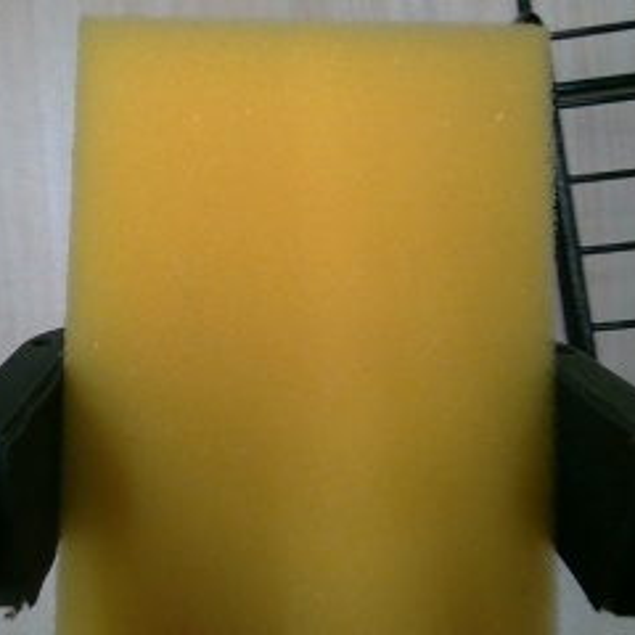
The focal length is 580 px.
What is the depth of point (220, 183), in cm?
7.0
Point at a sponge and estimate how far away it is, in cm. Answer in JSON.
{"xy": [310, 289], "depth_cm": 6.9}
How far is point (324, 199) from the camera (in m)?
0.069
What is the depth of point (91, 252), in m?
0.071
